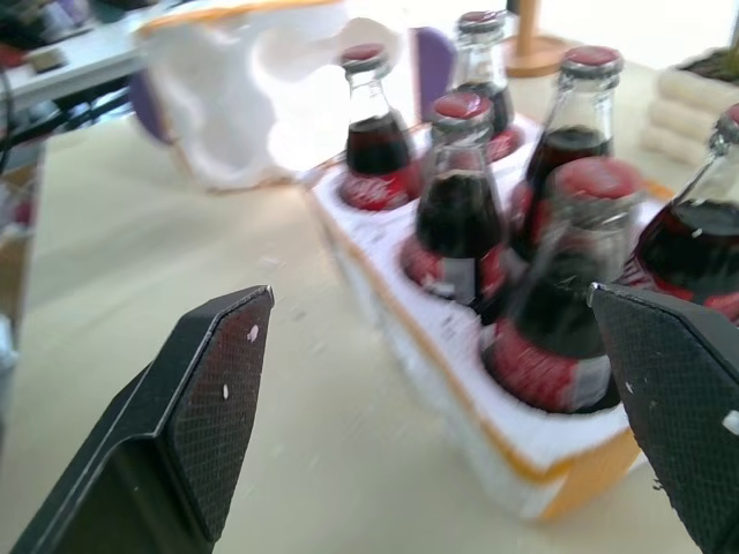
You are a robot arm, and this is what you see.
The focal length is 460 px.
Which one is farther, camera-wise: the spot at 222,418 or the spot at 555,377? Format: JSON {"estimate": "spot at 555,377"}
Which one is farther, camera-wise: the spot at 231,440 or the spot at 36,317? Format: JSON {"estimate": "spot at 36,317"}
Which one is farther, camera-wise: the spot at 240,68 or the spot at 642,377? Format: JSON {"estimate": "spot at 240,68"}
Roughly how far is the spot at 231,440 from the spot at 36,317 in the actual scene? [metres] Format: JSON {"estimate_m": 0.435}
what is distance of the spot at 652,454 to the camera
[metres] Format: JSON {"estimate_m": 0.079}
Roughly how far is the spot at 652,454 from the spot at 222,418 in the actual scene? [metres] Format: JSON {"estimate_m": 0.074}
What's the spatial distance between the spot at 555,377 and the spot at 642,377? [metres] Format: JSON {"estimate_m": 0.110}
